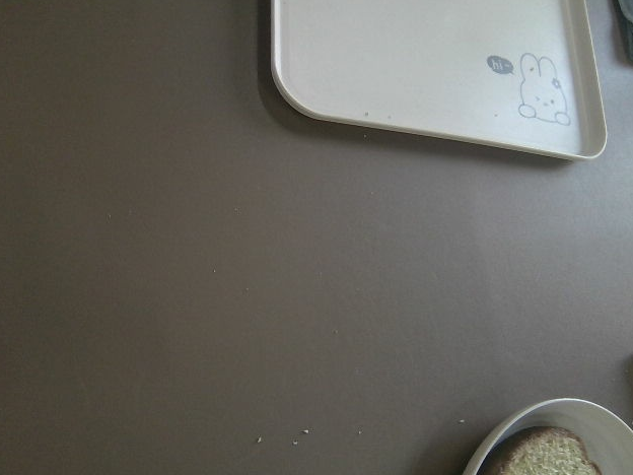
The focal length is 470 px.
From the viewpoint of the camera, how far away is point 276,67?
1.013 ft

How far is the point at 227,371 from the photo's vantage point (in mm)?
265

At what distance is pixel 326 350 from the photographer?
0.950ft

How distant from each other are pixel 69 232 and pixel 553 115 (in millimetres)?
391

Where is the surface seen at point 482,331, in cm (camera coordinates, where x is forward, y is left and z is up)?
(33.8, -11.9, -6.7)

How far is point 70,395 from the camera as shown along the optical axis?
0.765 ft

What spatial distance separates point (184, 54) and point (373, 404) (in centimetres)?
24.8

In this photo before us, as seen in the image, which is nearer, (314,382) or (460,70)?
(314,382)

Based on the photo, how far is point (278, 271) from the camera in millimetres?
288

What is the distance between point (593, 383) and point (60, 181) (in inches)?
15.76

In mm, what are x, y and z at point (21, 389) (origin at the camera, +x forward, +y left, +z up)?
(226, 142, -73)

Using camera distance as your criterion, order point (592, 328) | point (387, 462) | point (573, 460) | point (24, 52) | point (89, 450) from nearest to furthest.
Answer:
point (89, 450) < point (24, 52) < point (387, 462) < point (573, 460) < point (592, 328)

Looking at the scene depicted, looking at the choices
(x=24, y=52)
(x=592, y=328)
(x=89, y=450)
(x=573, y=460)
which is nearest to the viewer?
(x=89, y=450)

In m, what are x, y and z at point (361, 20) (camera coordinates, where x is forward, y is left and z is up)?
(0.354, -0.034, 0.162)

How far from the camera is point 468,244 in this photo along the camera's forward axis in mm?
349

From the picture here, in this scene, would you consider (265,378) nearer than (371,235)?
Yes

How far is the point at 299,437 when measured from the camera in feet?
0.894

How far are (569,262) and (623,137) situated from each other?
156mm

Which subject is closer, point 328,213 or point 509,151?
point 328,213

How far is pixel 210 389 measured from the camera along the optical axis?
25.9 cm

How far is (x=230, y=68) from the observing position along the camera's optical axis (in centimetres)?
30.4

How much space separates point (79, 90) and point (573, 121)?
1.302 ft
